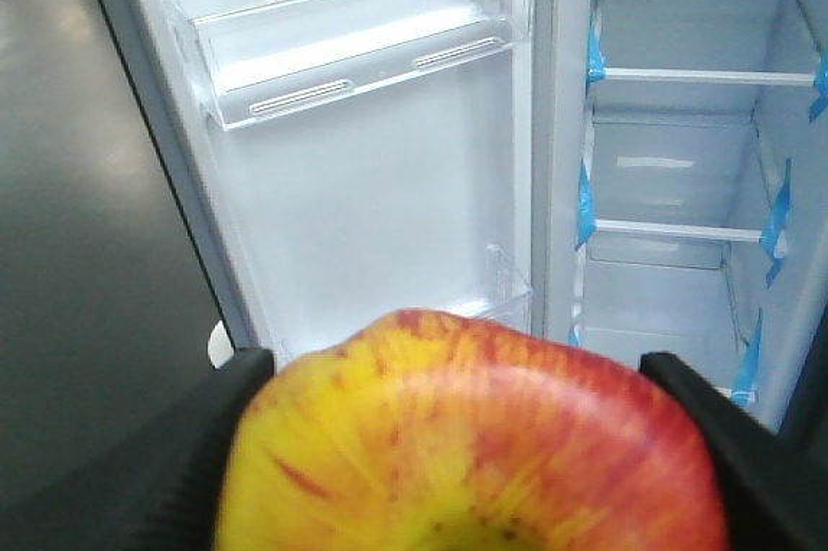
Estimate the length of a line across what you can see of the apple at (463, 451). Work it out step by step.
Real size ≈ 5.9 cm
Endpoints: (232, 451), (707, 451)
Size in pixels = 707 - 232 = 475 px
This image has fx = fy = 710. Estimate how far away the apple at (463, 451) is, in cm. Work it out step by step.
Distance = focal length × real size / size in pixels = 710 × 5.9 / 475 = 8.8 cm
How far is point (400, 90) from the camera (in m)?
0.658
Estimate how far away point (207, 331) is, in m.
1.859
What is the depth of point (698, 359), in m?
1.464
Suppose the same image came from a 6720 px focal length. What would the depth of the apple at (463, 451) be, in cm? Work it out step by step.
Distance = focal length × real size / size in pixels = 6720 × 5.9 / 475 = 83.5 cm
